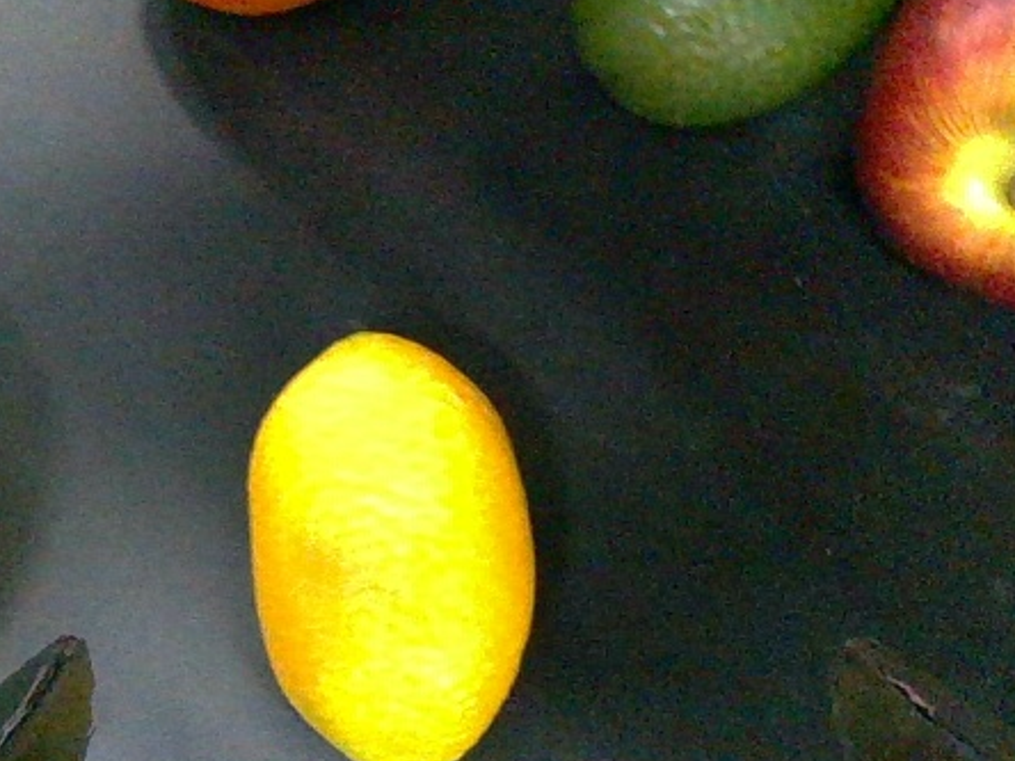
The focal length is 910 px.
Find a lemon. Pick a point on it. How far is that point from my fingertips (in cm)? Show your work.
Where the fingertips would meet: at (451, 672), depth ~ 10.0 cm
Lemon: at (394, 556), depth ~ 15.2 cm
Forward = object depth - fingertip depth = 15.2 - 10.0 = 5.2 cm
Right of the fingertips ~ -0.5 cm
Down from the fingertips ~ -0.8 cm
Total distance = sqrt(forward**2 + right**2 + down**2) = sqrt(5.2**2 + (-0.5)**2 + (-0.8)**2) = 5.3 cm
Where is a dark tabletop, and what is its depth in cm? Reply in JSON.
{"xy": [106, 252], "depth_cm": 21.5}
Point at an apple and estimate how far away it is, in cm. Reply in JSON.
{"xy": [997, 113], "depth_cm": 15.9}
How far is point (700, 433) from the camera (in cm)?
20.3
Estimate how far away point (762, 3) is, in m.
0.17
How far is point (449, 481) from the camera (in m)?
0.16
